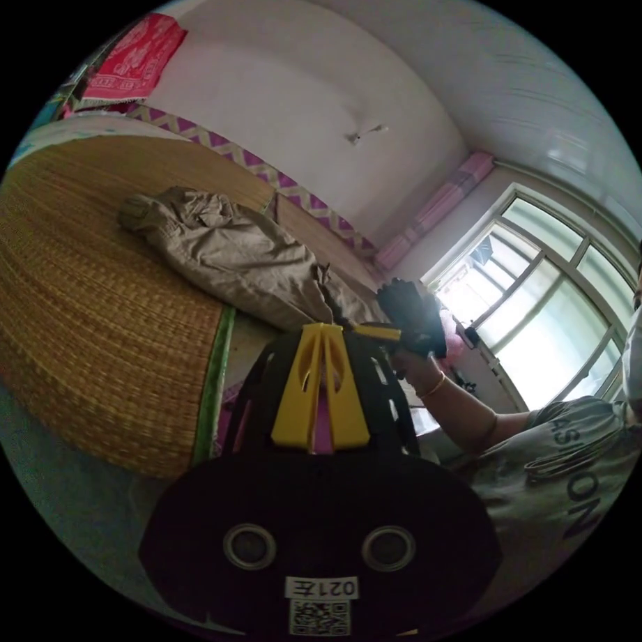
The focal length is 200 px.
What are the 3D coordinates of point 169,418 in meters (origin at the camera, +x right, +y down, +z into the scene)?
(-0.151, 0.095, 0.145)

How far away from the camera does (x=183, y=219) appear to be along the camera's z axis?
0.30m

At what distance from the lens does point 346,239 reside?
208.7 centimetres

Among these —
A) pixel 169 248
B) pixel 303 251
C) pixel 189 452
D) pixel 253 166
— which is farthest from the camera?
pixel 253 166

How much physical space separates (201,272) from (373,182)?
2.12m

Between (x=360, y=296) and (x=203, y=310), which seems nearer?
(x=203, y=310)

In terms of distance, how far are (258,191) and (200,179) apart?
0.54 metres

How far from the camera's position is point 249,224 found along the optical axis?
17.95 inches

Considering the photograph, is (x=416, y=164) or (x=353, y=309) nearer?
(x=353, y=309)

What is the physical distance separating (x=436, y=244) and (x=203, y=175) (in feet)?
6.64

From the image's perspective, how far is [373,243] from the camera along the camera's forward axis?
86.86 inches

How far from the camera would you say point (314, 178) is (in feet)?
5.25

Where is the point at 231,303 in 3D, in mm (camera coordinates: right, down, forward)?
(-146, -28, 299)

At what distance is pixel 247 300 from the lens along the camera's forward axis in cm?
31.0

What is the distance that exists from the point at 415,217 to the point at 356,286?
1.63m

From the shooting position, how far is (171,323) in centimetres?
21.0

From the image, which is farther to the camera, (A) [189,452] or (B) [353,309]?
(B) [353,309]

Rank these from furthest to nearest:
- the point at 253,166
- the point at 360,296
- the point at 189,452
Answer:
the point at 253,166, the point at 360,296, the point at 189,452

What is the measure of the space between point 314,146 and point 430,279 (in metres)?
1.71

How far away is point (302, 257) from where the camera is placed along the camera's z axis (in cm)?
58.2

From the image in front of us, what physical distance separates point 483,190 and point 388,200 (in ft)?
3.58

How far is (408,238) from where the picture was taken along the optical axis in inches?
74.34

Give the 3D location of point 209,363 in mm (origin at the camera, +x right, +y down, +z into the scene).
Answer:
(-139, 53, 219)
